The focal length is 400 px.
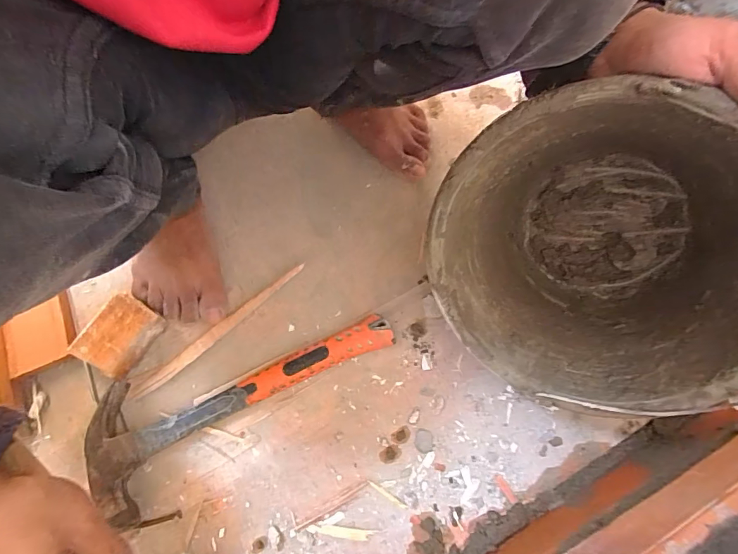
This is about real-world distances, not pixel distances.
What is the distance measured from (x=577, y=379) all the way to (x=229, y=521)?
33.9cm

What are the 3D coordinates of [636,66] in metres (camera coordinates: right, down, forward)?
(0.166, -0.130, 0.249)

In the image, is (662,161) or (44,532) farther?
(662,161)

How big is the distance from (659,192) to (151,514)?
56.7cm

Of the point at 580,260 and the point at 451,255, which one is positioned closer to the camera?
the point at 451,255

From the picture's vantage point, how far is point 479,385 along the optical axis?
0.43 metres

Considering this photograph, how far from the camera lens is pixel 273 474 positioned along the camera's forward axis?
0.39 metres

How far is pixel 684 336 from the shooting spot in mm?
322

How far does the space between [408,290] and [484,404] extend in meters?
0.14

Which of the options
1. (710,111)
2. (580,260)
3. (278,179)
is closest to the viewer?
(710,111)

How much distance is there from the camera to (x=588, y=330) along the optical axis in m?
0.39

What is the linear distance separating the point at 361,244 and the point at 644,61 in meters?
0.31

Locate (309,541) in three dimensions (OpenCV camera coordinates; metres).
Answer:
(-0.055, 0.241, 0.372)

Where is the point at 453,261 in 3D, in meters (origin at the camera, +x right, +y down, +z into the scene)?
(0.077, -0.015, 0.369)

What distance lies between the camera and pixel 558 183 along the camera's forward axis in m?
0.43

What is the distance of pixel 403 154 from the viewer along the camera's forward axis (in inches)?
19.62

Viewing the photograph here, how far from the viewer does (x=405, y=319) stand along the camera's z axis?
1.469ft

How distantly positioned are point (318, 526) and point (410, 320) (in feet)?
0.71

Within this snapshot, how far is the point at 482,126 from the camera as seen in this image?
1.757ft

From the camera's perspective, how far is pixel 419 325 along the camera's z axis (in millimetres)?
446

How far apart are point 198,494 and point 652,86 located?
0.48m

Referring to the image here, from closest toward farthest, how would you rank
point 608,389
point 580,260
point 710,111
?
point 710,111 < point 608,389 < point 580,260
